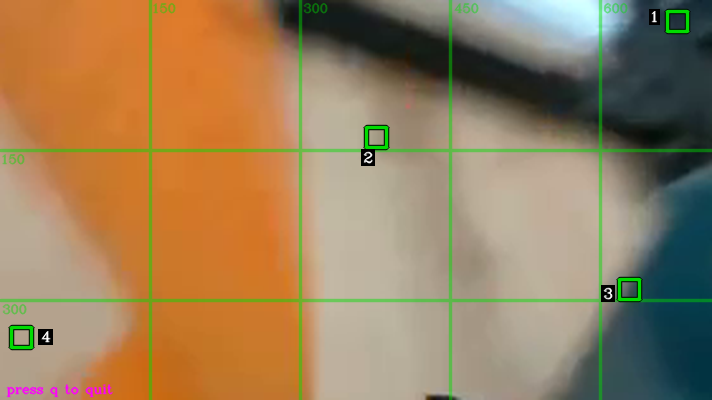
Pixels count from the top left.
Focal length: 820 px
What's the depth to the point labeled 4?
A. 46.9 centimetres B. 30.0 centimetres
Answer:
B
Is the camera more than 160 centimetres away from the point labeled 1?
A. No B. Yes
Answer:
B
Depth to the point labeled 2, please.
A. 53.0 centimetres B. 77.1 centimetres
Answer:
A
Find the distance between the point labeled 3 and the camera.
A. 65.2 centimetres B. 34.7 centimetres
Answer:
B
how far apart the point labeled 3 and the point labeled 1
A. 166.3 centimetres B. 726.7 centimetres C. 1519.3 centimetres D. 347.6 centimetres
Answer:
D
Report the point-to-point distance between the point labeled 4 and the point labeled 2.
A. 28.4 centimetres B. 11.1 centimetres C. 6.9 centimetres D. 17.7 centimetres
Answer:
A
